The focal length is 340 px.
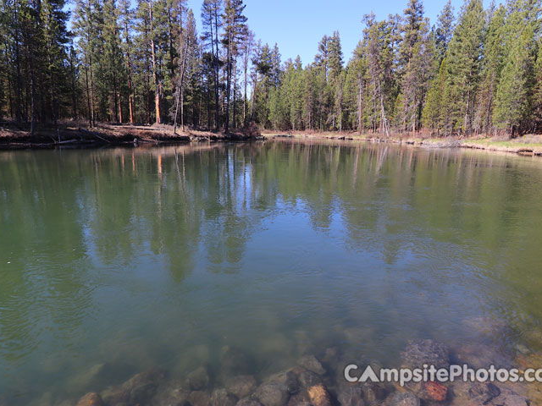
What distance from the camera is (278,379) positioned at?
4.19 metres

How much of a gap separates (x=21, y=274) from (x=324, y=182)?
13.6m

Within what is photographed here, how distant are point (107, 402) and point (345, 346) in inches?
118

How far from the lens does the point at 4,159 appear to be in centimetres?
2329

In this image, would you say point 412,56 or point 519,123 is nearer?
point 519,123

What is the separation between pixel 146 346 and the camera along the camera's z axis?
4.82 metres

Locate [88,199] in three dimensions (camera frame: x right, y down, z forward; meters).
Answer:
(-6.75, -0.14, 12.98)

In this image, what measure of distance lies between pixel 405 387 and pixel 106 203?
11369mm

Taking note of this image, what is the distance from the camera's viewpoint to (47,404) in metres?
3.83

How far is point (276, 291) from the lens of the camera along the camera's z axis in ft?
20.7

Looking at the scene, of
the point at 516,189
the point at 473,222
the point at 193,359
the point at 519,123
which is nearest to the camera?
the point at 193,359

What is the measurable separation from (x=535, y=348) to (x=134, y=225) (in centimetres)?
936

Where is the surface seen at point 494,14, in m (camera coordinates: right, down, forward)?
(40.56, -34.23, 61.24)

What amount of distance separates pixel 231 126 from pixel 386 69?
34.8 m

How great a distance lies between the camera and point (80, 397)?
392 cm

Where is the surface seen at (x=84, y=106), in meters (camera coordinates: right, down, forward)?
(-29.35, -15.13, 55.17)

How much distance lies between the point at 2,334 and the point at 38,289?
53.1 inches

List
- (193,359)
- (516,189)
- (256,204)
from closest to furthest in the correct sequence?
(193,359), (256,204), (516,189)

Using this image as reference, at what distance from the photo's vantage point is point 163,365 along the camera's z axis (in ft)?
14.5

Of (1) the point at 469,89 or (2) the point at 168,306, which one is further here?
(1) the point at 469,89

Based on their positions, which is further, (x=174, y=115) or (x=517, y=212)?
(x=174, y=115)

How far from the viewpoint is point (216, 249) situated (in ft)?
27.5

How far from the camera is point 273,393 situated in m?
3.94
